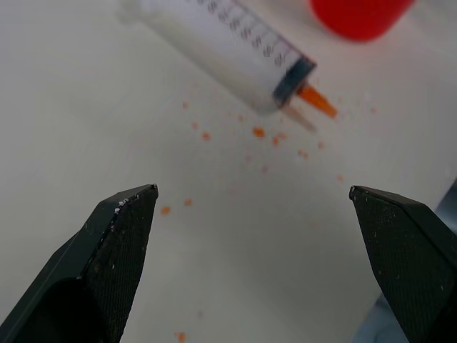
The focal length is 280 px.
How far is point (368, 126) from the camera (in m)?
0.206
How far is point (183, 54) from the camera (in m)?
0.200
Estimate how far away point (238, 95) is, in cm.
19.7
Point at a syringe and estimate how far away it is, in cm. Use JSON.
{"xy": [218, 33], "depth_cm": 19.2}
